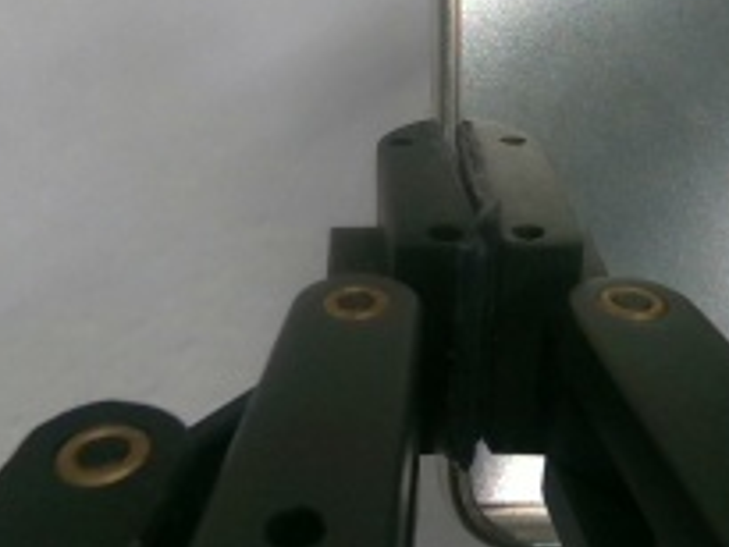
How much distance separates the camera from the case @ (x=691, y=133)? Roughly 0.147m.
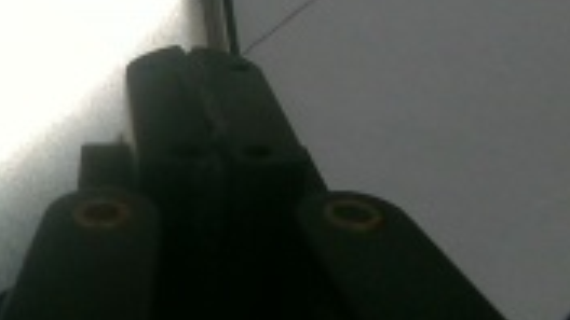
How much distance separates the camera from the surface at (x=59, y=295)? Roughly 0.061m.
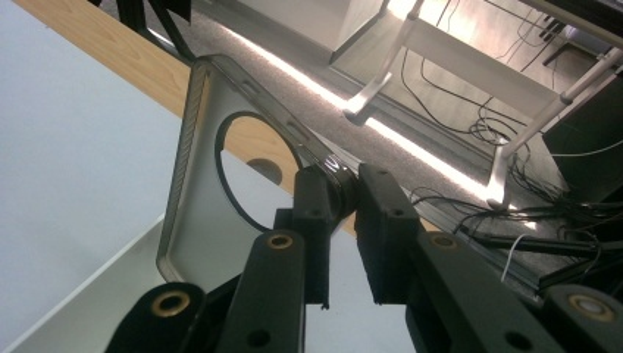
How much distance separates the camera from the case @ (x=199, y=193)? Roughly 0.171m.
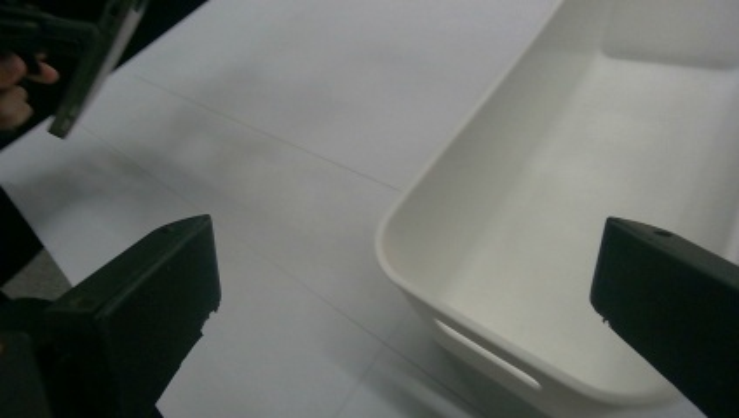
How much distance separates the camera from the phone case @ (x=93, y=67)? Roughly 0.237m.
